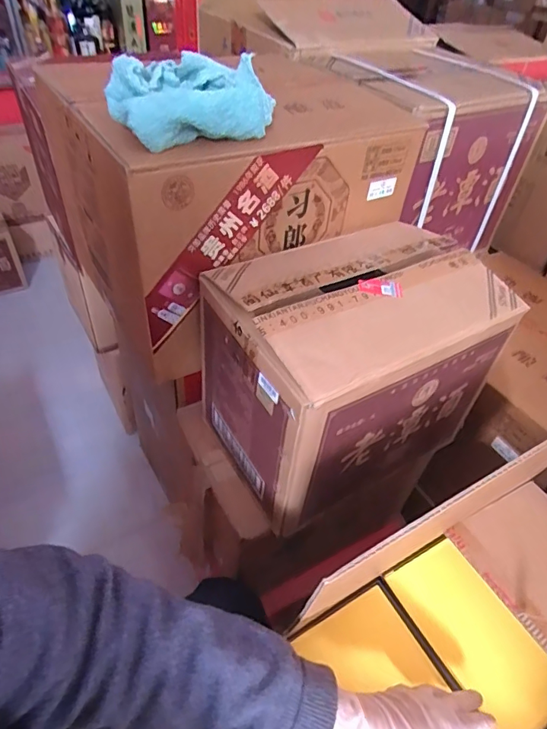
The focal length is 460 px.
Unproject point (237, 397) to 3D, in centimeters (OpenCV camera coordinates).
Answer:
(-4.4, 4.0, 55.5)

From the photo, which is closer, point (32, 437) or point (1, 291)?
point (1, 291)

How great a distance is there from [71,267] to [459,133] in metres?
0.818

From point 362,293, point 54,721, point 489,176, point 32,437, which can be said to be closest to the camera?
point 54,721

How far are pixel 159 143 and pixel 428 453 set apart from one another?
56.5cm

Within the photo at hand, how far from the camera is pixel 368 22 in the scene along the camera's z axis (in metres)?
0.936

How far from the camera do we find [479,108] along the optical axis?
0.711 metres

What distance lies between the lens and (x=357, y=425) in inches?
19.29

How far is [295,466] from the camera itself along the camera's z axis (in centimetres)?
49.0

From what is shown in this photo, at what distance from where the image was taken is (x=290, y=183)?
55.1 centimetres

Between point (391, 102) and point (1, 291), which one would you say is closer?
point (391, 102)

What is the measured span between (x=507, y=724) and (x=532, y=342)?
0.569 meters

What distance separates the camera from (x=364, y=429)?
0.506 m

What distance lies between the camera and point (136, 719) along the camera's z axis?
0.960 ft

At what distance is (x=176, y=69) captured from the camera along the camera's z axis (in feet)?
1.500

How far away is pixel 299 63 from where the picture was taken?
0.838 m

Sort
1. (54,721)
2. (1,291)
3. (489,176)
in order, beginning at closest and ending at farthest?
(54,721) → (489,176) → (1,291)

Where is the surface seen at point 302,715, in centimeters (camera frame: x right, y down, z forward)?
(1.9, 23.2, 30.5)

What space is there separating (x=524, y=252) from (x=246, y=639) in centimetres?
96.3

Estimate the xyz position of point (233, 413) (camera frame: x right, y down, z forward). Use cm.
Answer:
(-5.1, 6.3, 59.0)

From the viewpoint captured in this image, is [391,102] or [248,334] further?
[391,102]

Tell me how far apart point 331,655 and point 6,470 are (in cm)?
205.8

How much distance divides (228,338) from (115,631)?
12.08 inches
